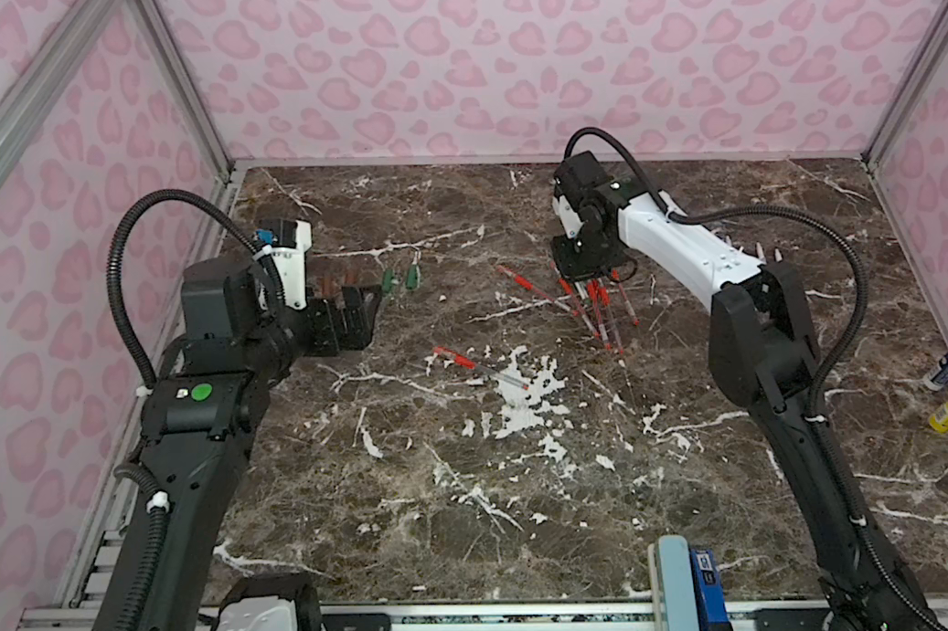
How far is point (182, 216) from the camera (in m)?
1.158
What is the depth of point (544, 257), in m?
1.093
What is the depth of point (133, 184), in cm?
101.8
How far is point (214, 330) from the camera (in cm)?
57.3
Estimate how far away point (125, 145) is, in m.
0.993
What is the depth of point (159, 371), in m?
0.573
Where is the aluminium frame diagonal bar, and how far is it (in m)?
(90, 17), 0.854 m
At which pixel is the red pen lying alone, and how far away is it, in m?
(441, 350), 0.990 m
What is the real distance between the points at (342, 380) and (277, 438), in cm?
11.2
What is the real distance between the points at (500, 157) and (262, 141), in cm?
43.2
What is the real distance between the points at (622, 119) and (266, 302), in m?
0.723
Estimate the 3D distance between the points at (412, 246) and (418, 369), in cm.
22.0
